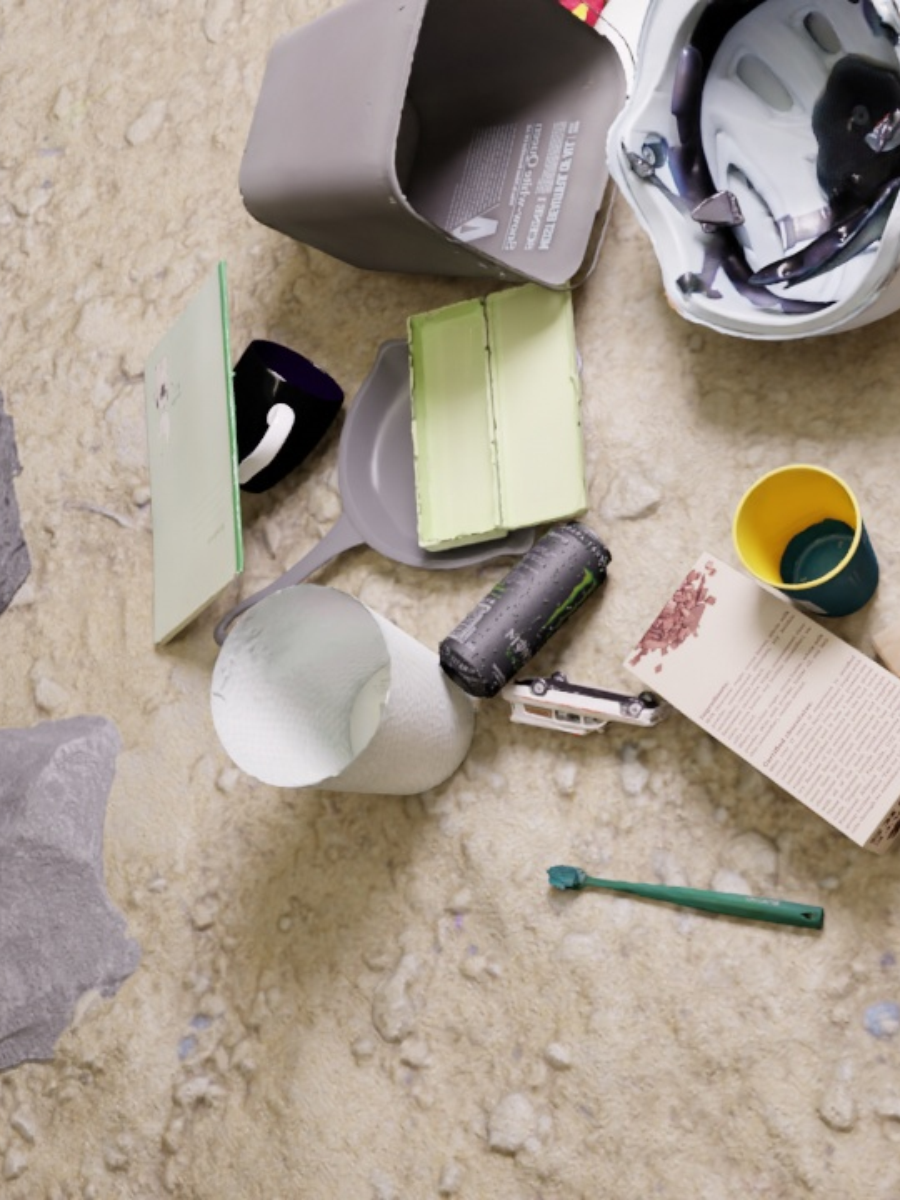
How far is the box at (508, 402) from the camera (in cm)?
110.8
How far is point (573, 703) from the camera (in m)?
1.032
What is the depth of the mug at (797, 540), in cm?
96.7
